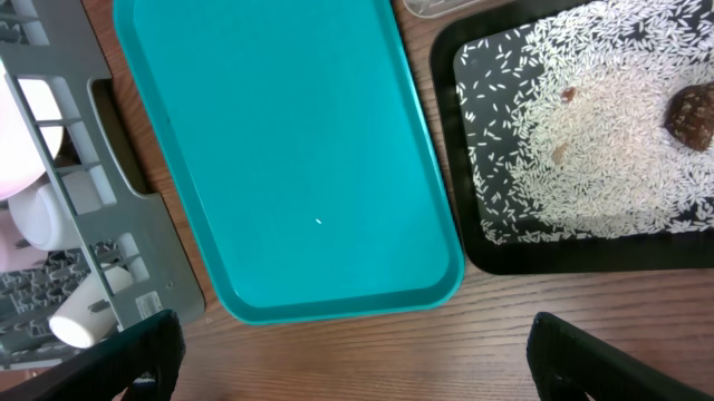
Q1. quick check: the black tray @ (663, 251) left or right of the tool tip
A1. right

Q2. How much further along its pointing direction must the tool tip go to reach the level of the black tray @ (663, 251) in centimeters? Round it. Number only.
A2. 15

